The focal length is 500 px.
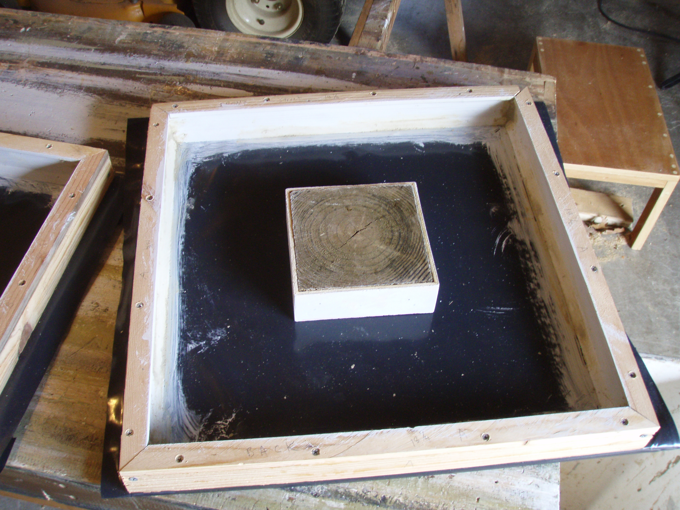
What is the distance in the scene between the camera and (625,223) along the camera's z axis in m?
1.98

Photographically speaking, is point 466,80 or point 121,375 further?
point 466,80

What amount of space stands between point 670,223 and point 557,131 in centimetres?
77

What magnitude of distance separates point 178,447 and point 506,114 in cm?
97

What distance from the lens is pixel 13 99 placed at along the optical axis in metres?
1.28

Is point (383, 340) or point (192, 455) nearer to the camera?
point (192, 455)

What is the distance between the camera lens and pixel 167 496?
816 mm

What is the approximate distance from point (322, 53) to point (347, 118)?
35 centimetres

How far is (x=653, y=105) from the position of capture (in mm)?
1785

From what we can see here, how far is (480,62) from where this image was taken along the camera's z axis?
2570mm

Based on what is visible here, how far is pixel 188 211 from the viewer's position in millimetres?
1050

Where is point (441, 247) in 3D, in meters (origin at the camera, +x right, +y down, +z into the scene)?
(0.21, -0.02, 1.01)

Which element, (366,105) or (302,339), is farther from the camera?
(366,105)

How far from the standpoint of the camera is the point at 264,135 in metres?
1.16

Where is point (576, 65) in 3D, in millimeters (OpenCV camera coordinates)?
(901, -722, 1901)

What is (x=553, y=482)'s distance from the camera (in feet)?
2.74

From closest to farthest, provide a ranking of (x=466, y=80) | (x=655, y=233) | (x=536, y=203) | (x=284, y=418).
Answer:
(x=284, y=418) < (x=536, y=203) < (x=466, y=80) < (x=655, y=233)

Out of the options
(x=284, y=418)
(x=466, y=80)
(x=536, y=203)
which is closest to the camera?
(x=284, y=418)

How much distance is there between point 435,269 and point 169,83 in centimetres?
91

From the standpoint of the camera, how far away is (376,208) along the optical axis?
94cm

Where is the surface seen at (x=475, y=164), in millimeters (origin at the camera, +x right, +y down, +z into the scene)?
(308, -205, 1132)

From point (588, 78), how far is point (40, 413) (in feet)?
6.53

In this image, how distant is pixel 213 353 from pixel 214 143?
0.52 m
